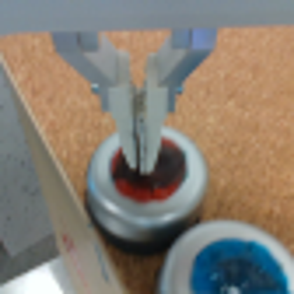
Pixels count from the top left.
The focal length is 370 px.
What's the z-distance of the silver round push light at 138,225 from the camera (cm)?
Approximately 19cm.
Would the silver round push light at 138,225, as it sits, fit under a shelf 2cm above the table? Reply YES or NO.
NO
